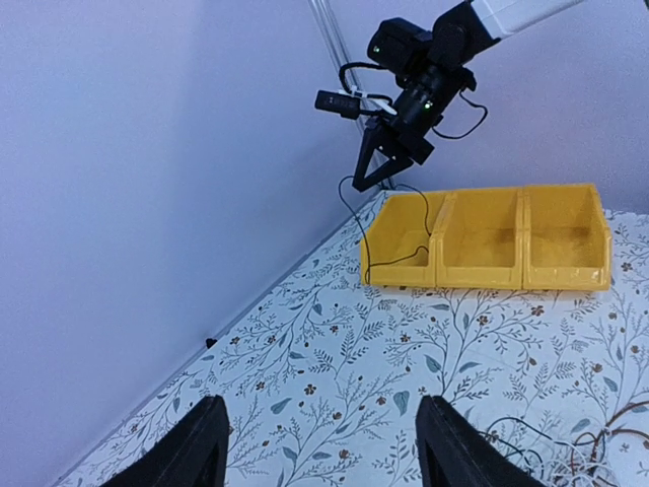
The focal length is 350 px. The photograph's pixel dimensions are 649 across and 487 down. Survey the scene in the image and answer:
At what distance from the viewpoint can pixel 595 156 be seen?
0.477 metres

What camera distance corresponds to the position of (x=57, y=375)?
16.43 inches

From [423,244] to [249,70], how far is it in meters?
0.451

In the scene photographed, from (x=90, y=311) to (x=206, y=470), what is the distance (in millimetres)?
508

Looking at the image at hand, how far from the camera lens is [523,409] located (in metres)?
0.288

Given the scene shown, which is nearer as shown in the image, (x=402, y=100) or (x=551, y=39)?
(x=402, y=100)

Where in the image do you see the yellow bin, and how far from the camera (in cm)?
[487, 238], 52.6 cm

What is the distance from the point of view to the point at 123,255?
1.598ft

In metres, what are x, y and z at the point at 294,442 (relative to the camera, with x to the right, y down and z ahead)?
(-0.032, 0.242, 0.362)

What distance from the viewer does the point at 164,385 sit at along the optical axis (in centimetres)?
52.7

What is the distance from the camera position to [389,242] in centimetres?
58.6

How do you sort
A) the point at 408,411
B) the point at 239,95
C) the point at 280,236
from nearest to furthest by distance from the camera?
the point at 408,411, the point at 239,95, the point at 280,236

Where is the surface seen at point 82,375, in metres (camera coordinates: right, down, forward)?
(-0.395, 0.227, 0.448)

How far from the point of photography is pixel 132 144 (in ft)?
1.555

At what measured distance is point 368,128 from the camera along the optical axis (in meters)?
0.422

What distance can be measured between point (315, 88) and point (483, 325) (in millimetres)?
572

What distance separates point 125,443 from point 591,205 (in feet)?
2.639
